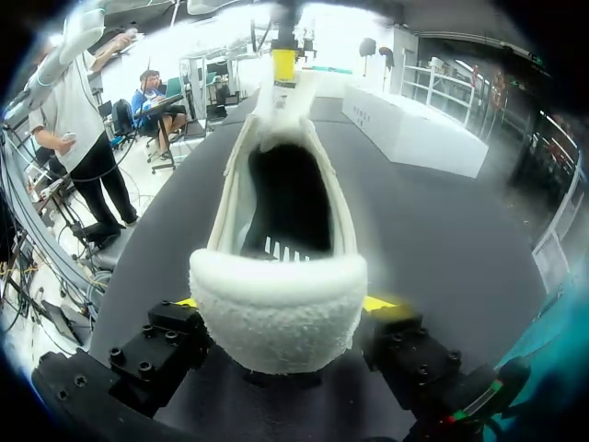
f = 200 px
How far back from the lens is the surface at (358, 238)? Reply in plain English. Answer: The depth is 18.5 cm.
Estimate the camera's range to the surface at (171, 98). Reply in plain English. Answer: I'd say 143.4 cm.
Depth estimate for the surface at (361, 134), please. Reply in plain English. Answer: It's 40.1 cm away.
